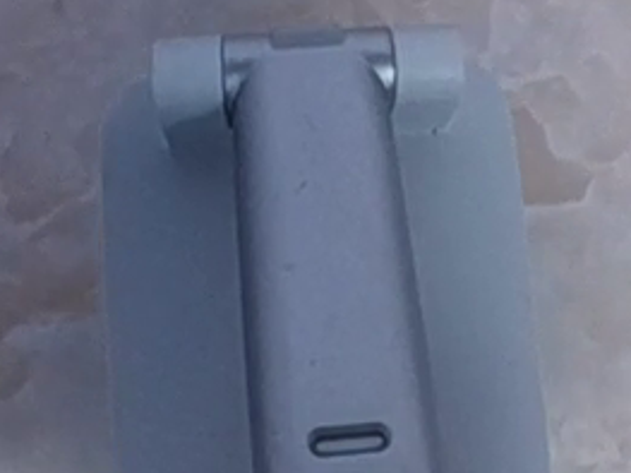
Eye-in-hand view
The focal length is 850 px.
In this picture, how far from the camera is the spot at pixel x=281, y=385? Reply in plain English. Approximately 8.8cm.
Which is the far one, the spot at pixel x=39, y=174 or the spot at pixel x=188, y=90? Reply in plain English. My answer is the spot at pixel x=39, y=174.
Which one is closer up, the spot at pixel x=99, y=363 or the spot at pixel x=178, y=322? Reply in plain English. the spot at pixel x=178, y=322
